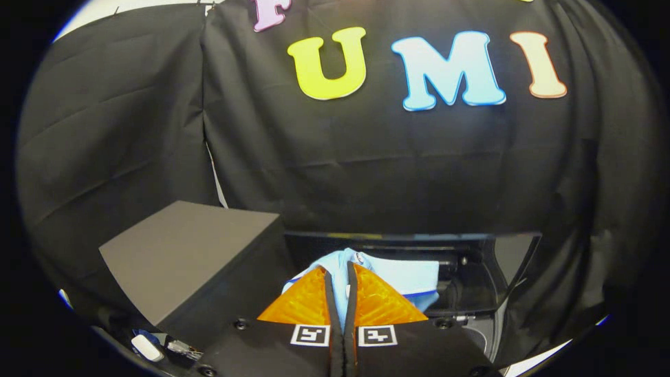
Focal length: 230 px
How far is the dark grey box-like block located at (188, 248) from where the picture was taken in meters? Digits only. -> 0.281
Say the depth of pixel (209, 209). [meters] Digits only. -> 0.418
Work out how far pixel (269, 15) is from the camera's viewpoint. [meters] Digits only. -> 0.685
How much distance separates the camera from pixel (477, 199) in meters? Digits only. -> 0.679
Pixel (185, 223) or pixel (416, 206), farther from camera? -> pixel (416, 206)
Looking at this photo, is pixel (236, 102) farther from the camera than pixel (321, 250)? -> Yes.
What is the distance between the dark grey box-like block located at (188, 248) and pixel (477, 199), measured point to point in meters? Digits only. -> 0.824
